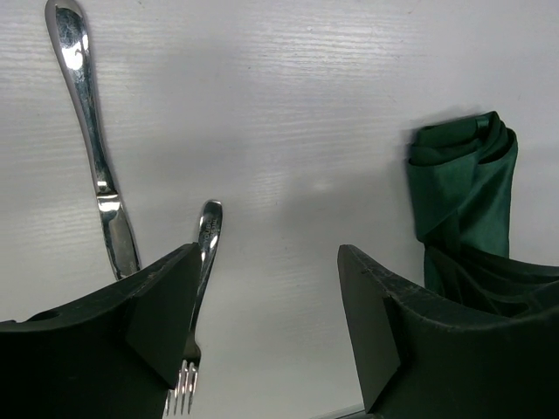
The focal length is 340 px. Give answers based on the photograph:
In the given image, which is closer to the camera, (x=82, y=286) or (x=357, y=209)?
(x=82, y=286)

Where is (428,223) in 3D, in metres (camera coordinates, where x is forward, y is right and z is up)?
(0.257, 0.110, -0.007)

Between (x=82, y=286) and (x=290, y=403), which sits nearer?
(x=82, y=286)

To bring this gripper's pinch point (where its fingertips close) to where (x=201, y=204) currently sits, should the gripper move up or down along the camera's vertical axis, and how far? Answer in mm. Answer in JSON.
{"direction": "up", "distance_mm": 22}

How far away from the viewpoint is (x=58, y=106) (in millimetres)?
177

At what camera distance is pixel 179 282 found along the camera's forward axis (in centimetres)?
12.3

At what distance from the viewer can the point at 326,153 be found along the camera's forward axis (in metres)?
0.230

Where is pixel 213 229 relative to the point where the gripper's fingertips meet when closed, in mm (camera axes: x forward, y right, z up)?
(75, -39, 7)

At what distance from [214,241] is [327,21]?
0.153m

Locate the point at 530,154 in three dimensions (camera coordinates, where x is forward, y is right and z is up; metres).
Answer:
(0.283, 0.208, 0.051)

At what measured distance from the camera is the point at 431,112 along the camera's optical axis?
24.2 cm

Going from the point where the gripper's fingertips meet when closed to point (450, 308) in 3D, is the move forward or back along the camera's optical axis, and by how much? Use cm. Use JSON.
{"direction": "back", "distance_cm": 7.2}

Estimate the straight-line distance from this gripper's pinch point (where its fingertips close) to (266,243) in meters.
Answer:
0.093

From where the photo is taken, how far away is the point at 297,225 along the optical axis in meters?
0.244

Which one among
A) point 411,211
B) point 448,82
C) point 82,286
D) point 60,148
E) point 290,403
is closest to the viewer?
point 60,148

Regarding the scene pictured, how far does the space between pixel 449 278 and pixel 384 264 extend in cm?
4.9

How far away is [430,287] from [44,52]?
310mm

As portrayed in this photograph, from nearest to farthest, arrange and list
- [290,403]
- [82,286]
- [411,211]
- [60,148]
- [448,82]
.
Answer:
[60,148] < [82,286] < [448,82] < [411,211] < [290,403]

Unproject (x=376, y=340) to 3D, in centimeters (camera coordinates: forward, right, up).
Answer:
(9.6, 2.6, -3.6)

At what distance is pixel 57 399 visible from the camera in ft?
0.199

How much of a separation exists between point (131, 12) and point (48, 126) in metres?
0.073

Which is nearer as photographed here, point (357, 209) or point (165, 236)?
point (165, 236)

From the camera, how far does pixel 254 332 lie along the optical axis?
26.7 cm

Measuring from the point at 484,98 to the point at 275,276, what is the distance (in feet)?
0.667

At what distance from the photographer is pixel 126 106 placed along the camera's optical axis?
186 mm

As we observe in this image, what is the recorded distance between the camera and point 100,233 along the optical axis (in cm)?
20.6

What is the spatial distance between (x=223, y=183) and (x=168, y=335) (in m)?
0.122
